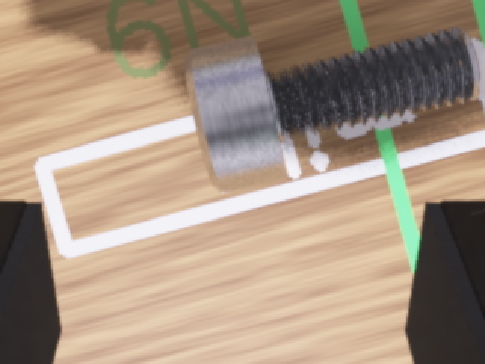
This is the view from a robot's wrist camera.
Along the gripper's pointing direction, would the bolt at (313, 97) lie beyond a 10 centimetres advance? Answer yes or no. No
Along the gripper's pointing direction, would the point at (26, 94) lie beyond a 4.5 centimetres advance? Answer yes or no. Yes
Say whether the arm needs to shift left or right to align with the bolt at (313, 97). right
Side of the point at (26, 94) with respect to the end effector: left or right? left
